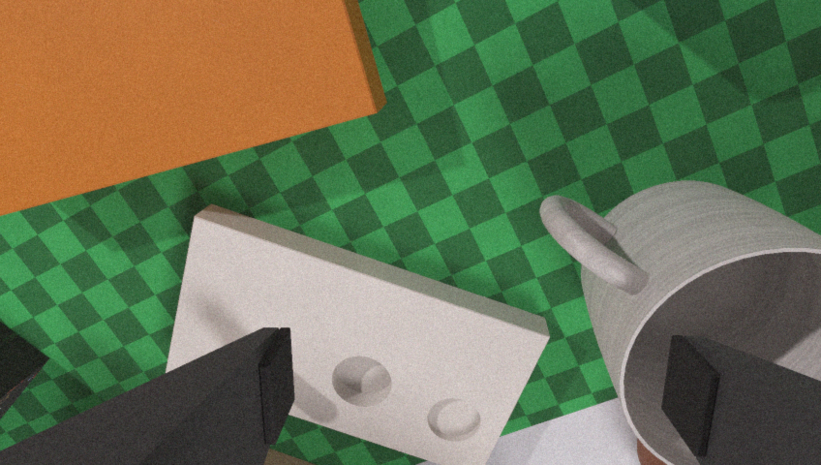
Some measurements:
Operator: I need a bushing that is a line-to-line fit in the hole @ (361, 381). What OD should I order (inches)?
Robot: 1.2
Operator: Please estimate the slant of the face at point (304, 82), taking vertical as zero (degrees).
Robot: 90
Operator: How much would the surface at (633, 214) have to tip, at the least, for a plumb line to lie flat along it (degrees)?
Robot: 4
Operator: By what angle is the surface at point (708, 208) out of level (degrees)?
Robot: 88
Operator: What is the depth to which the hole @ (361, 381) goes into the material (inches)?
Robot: 0.4
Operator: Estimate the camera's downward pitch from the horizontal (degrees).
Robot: 68
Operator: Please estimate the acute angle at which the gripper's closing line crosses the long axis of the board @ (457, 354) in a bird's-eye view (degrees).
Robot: 18
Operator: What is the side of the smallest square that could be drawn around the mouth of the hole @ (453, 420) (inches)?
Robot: 1.1
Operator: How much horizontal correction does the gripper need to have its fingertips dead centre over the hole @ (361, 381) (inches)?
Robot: 4.7
